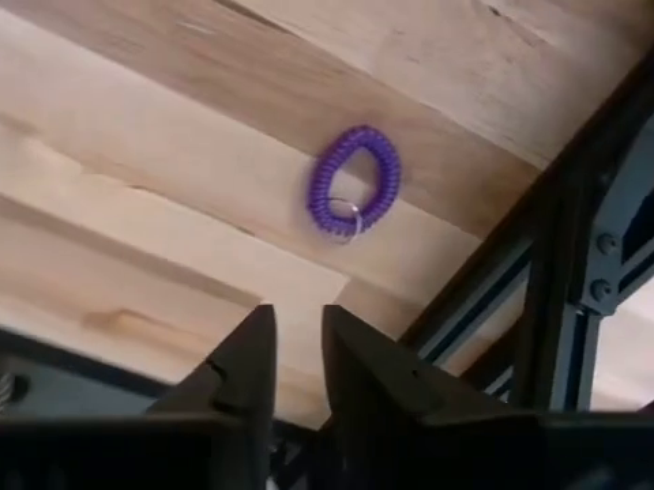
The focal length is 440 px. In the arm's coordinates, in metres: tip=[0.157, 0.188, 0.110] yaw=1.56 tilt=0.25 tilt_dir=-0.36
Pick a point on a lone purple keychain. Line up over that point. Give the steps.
Lone purple keychain: at (354, 180)
Where the gripper would land: (308, 139)
Offset right in the picture ≈ 0.024 m
Offset up in the picture ≈ -0.022 m
Picture right, in the arm's axes = (cos(yaw), sin(yaw)) = (cos(1.56), sin(1.56)) = (0.011, 1.000)
Picture up, in the arm's axes = (-sin(yaw), cos(yaw)) = (-1.000, 0.011)
Move = offset right × picture right + offset up × picture up = 0.024 × (0.011, 1.000) + (-0.022) × (-1.000, 0.011) = (0.022, 0.024) m
Goal = tip + move = (0.157, 0.188) + (0.022, 0.024) = (0.179, 0.212) m
Distance to move = √(0.022² + 0.024²) = 0.033 m
Lined up already (within 0.02 m)? 0.033 ≥ 0.02, so no
